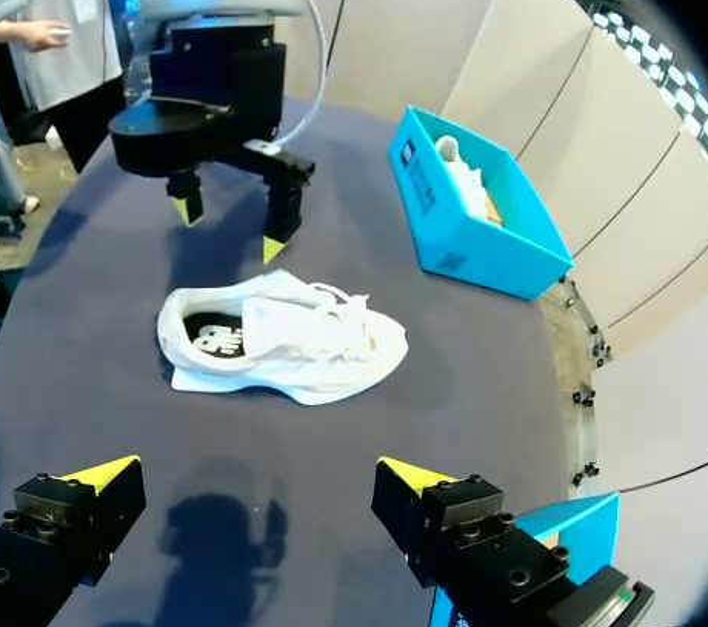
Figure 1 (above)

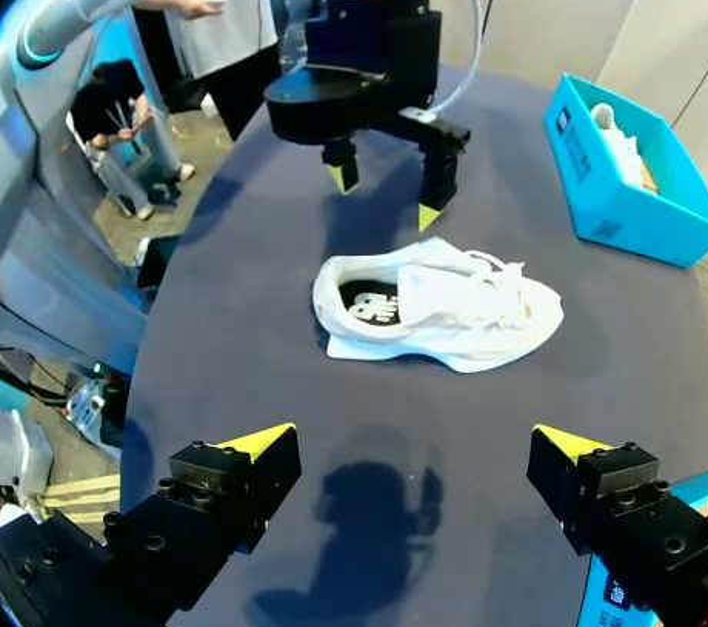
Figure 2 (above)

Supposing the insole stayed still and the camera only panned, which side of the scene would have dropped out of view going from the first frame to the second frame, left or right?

Right

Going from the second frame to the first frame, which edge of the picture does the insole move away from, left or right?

Right

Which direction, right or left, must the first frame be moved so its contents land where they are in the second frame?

Right

